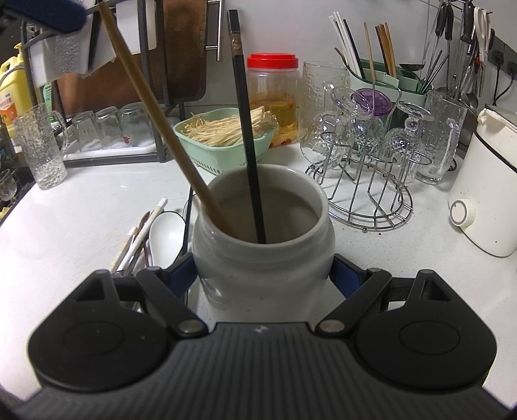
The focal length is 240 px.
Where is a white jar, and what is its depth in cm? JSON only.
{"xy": [250, 282], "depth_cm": 9.4}
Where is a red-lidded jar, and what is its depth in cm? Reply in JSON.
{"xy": [273, 75], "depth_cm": 36.5}
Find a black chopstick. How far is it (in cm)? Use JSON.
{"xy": [234, 26], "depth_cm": 11.1}
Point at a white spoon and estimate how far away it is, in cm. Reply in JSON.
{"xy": [167, 229], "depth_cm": 24.9}
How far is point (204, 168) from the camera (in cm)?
35.7
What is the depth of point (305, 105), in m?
0.404
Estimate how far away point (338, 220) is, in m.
0.289
